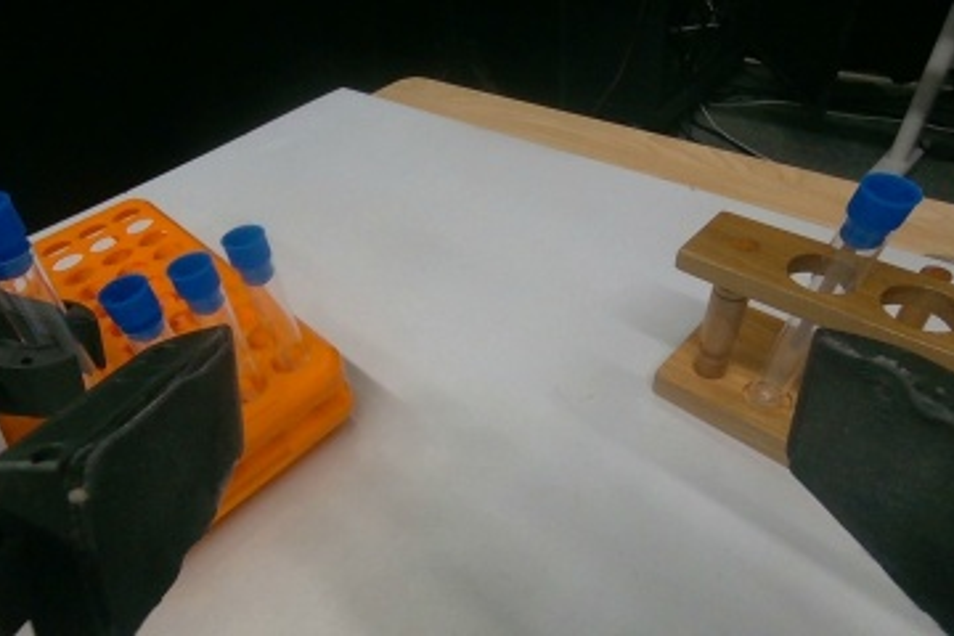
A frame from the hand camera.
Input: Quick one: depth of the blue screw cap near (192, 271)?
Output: 20.0 cm
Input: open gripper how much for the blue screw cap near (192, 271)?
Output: 1.4 cm
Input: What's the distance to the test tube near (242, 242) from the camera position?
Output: 21.2 cm
